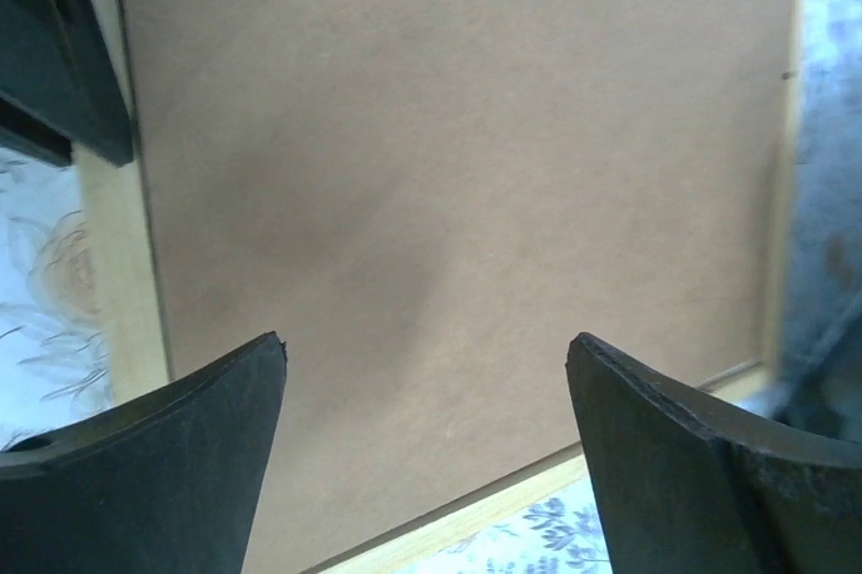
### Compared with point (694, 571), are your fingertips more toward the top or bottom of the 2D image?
top

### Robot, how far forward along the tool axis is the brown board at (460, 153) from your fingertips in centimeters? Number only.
9.7

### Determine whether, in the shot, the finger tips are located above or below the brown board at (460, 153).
below

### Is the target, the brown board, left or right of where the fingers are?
right

